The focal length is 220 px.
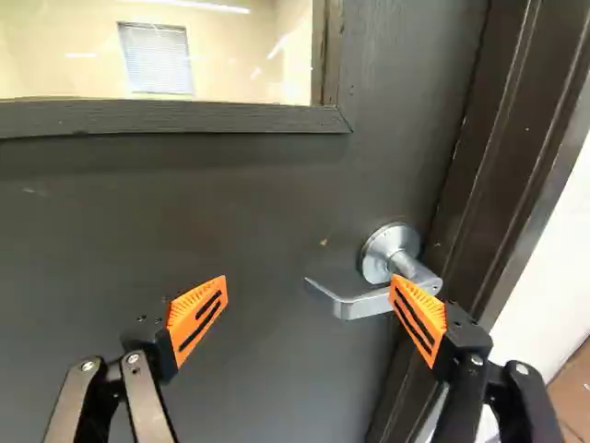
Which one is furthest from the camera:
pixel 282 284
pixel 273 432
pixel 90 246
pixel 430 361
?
pixel 273 432

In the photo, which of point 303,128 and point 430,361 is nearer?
point 430,361

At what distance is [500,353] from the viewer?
0.360 m

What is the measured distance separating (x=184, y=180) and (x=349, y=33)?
0.546 ft

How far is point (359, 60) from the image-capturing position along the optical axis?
0.171 meters

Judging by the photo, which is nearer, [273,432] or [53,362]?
[53,362]

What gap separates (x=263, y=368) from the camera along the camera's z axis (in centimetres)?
28.9

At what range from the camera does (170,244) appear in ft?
0.610

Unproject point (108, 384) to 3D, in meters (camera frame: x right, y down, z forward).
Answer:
(-0.089, 0.071, 0.099)

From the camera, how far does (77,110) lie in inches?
5.01

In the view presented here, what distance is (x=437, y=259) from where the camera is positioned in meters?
0.284

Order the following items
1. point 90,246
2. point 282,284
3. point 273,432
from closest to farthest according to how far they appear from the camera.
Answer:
point 90,246, point 282,284, point 273,432

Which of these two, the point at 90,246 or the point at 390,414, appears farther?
the point at 390,414

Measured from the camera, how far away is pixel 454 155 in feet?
0.804

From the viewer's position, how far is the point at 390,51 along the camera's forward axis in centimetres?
18.2

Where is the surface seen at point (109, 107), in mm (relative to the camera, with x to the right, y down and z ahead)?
(-117, -75, 132)

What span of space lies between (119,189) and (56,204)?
41 millimetres

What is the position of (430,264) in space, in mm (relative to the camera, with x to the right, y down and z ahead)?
(174, 45, 293)

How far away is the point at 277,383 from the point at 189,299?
0.245 meters

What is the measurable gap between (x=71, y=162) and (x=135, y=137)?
1.75 inches

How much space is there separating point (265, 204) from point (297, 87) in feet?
0.345

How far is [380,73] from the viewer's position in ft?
0.612

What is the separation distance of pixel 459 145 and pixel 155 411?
323 mm
